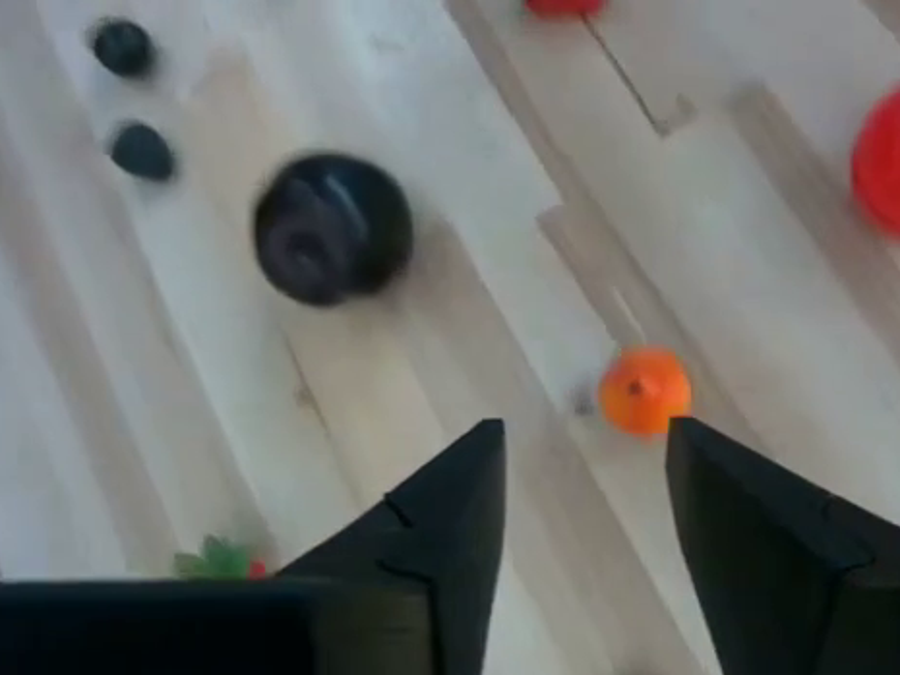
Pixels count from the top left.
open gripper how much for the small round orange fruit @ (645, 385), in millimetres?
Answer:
Just about 31 mm.
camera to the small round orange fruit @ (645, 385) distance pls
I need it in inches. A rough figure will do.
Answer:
8 in.
